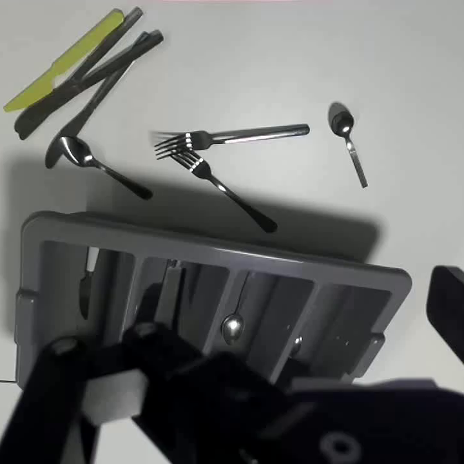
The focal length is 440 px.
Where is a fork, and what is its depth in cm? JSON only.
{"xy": [185, 156], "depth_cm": 58.7}
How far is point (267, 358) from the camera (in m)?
0.742
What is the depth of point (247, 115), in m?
0.565
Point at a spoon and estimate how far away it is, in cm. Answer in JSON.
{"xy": [343, 120], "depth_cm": 56.6}
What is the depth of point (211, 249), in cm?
54.9
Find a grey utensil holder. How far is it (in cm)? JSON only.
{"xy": [245, 282], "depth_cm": 70.7}
